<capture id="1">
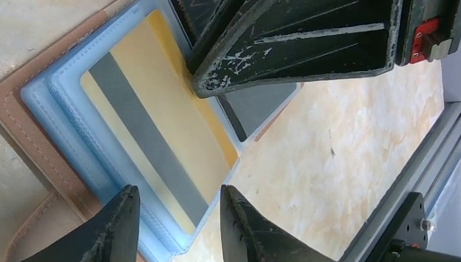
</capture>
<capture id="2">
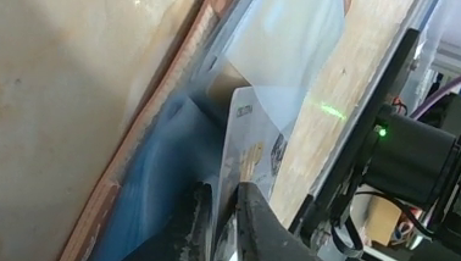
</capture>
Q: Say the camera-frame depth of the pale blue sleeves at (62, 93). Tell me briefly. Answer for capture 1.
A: 12.3 centimetres from the camera.
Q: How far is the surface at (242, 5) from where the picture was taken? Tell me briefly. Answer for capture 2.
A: The depth is 12.2 centimetres.
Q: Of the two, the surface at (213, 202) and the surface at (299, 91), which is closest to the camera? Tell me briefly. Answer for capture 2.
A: the surface at (213, 202)
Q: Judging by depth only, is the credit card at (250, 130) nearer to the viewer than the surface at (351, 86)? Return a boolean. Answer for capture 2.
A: true
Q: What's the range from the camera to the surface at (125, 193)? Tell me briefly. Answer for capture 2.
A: Somewhere near 11.3 centimetres.
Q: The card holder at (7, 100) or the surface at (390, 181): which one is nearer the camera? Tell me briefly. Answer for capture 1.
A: Looks like the card holder at (7, 100).
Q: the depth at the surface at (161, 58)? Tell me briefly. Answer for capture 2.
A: Close to 11.0 centimetres.
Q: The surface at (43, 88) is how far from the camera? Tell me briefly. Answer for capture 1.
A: Depth: 12.2 centimetres.
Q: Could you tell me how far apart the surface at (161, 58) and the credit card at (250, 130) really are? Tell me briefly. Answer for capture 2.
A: Approximately 4.8 centimetres.
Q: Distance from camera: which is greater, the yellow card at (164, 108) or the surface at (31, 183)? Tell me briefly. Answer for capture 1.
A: Probably the yellow card at (164, 108).
